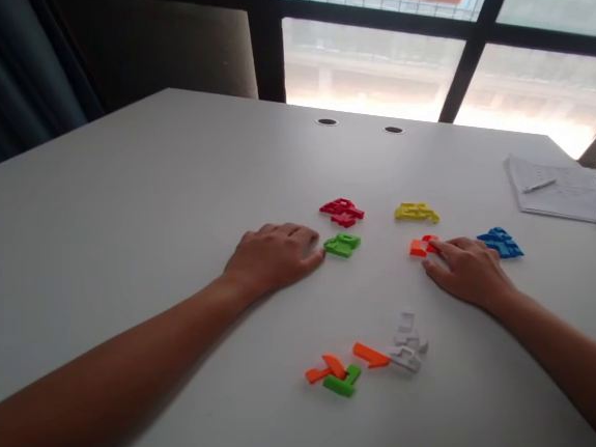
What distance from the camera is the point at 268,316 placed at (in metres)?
0.370

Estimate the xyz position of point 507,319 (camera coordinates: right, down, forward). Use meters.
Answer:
(0.245, 0.151, 0.330)

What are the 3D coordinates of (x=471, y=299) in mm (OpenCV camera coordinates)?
(217, 128, 364)

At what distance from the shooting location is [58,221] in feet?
3.674

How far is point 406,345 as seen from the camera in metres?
0.325

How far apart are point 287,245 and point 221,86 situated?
1.471m

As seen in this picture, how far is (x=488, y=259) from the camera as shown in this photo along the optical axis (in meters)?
0.384

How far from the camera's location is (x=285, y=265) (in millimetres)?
417

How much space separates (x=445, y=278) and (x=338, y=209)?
246 millimetres

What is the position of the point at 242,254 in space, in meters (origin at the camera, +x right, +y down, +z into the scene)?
(-0.068, 0.056, 0.433)

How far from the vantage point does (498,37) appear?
4.052 feet

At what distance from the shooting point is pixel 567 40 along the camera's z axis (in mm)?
1210

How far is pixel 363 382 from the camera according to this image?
306 millimetres

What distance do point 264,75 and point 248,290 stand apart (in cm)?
153.5

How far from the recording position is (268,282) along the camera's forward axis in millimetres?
399

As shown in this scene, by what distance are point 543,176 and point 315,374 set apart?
2.555 feet
